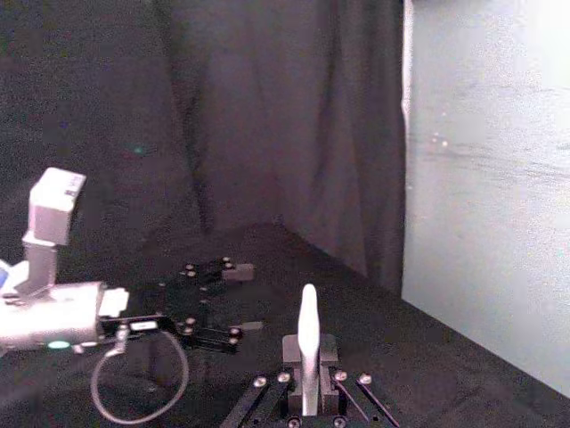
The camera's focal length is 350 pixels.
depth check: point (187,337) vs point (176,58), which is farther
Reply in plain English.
I'd go with point (176,58).

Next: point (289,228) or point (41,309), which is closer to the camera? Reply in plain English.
Point (41,309), it seems.

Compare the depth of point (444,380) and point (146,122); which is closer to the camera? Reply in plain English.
Point (444,380) is closest.

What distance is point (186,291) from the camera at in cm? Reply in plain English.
The camera is 36.3 centimetres from point (186,291).

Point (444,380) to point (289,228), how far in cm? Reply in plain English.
Approximately 57.1 centimetres.

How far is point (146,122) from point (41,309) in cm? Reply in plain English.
Straight line: 48.3 centimetres.

